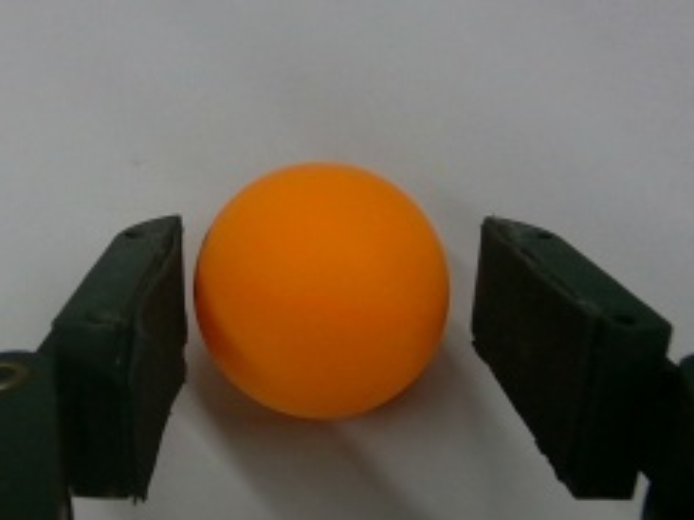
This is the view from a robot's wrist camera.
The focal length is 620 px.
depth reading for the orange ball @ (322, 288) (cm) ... 7.9
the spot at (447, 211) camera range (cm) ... 12.8
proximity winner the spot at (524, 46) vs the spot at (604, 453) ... spot at (604, 453)
